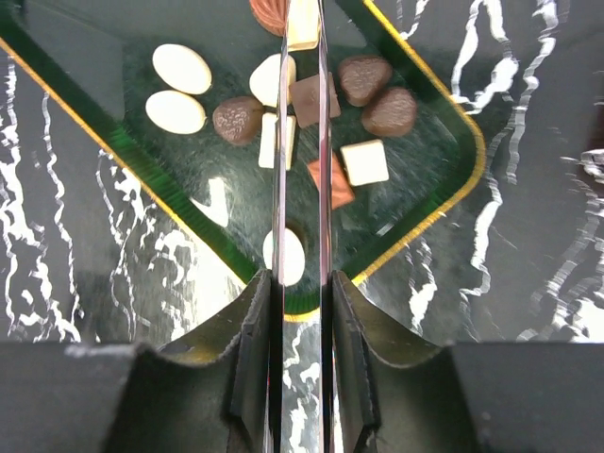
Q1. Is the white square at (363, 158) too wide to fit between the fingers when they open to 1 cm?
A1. yep

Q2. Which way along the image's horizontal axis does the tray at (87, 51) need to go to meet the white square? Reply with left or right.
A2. right

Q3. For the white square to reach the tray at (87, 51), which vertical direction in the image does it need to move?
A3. up

